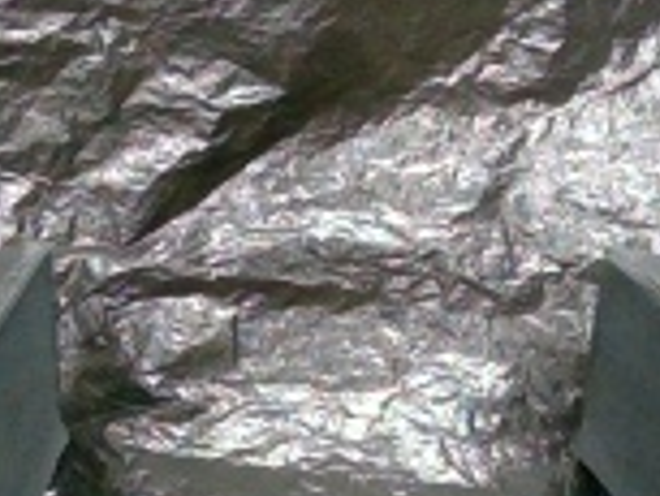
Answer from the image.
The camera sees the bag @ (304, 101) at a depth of twelve centimetres.
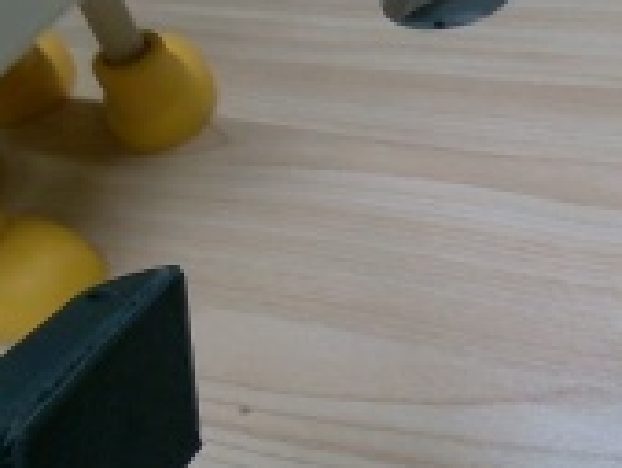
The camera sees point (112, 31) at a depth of twenty-five centimetres.
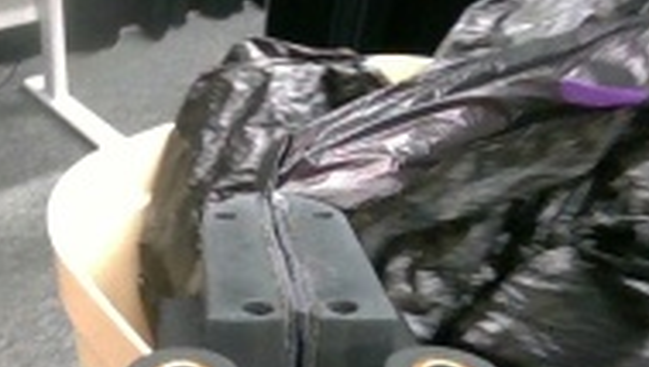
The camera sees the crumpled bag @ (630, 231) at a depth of twenty centimetres.
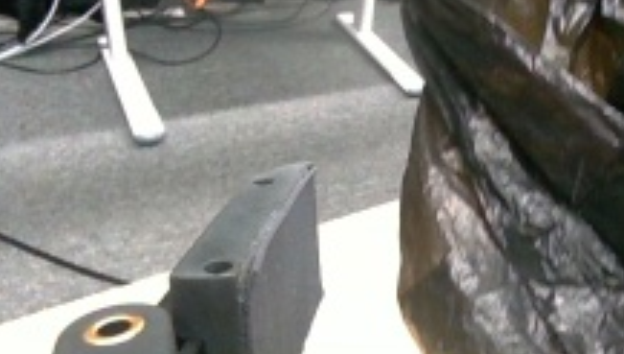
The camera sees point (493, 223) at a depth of seventeen centimetres.
